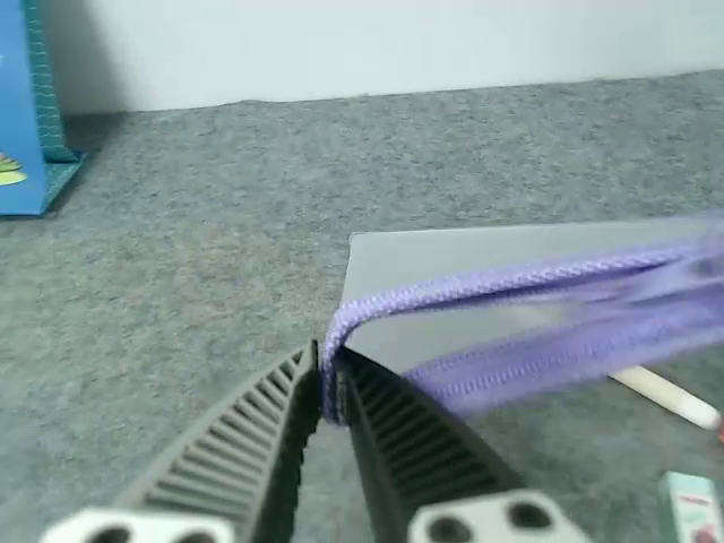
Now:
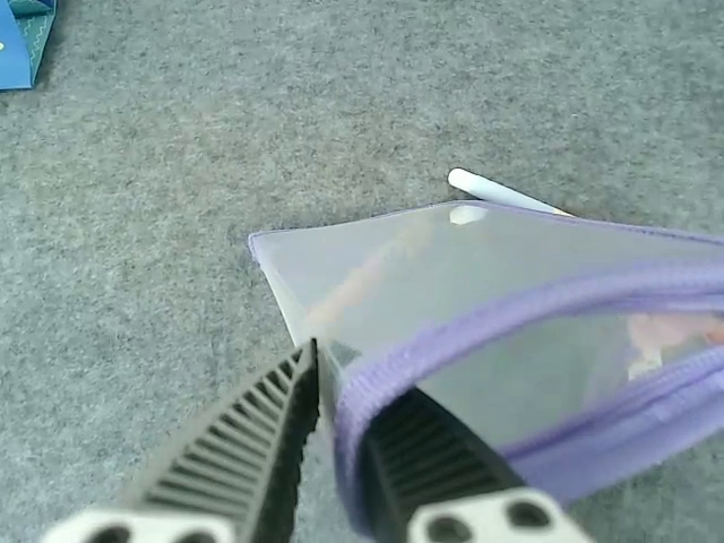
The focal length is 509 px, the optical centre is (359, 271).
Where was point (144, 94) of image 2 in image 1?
[147, 225]
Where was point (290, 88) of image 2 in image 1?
[287, 224]
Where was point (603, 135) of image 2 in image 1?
hidden
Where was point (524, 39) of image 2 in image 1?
[508, 192]
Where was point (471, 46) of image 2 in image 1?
[459, 196]
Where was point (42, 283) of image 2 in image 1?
out of view
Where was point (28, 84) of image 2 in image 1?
[37, 211]
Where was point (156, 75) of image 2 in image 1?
[162, 210]
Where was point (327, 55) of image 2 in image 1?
[326, 200]
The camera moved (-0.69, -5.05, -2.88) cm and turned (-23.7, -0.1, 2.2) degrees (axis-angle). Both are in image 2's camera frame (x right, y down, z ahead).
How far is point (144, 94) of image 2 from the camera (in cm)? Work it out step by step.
Same point in image 1: (147, 225)
Lens distortion: small
With the camera's turn undone = (147, 225) rotated by (23.7, 0.1, -2.2) degrees = (114, 1)
Disparity in y = 1 - 94 = -93 px
Pixels from centre = 1 - 271 = -270 px
Depth = (focal length · move down - pixels from centre · move ahead) / disparity = (509 · (-5.05) - (-270) · (-2.88)) / (-93) = (-2570.45 - 777.6) / (-93) = -3348.05 / (-93) = 36.0 cm
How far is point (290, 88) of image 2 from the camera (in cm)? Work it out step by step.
Same point in image 1: (287, 224)
Lens distortion: small
With the camera's turn undone = (287, 224) rotated by (23.7, 0.1, -2.2) degrees = (272, -7)
Disparity in y = -7 - 88 = -95 px
Pixels from centre = -7 - 271 = -278 px
Depth = (focal length · move down - pixels from centre · move ahead) / disparity = (509 · (-5.05) - (-278) · (-2.88)) / (-95) = (-2570.45 - 800.64) / (-95) = -3371.09 / (-95) = 35.5 cm
